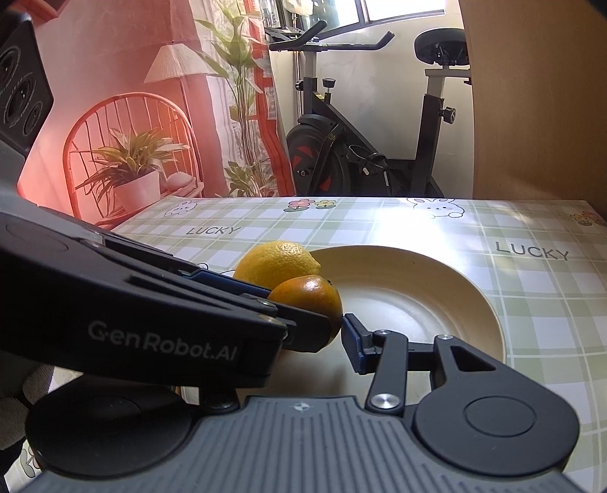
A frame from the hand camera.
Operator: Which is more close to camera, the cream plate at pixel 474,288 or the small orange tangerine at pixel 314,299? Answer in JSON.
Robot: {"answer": "small orange tangerine"}
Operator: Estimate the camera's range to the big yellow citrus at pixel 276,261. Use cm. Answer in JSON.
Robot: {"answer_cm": 18.3}
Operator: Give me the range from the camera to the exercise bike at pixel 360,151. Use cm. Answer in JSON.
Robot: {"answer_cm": 84.8}
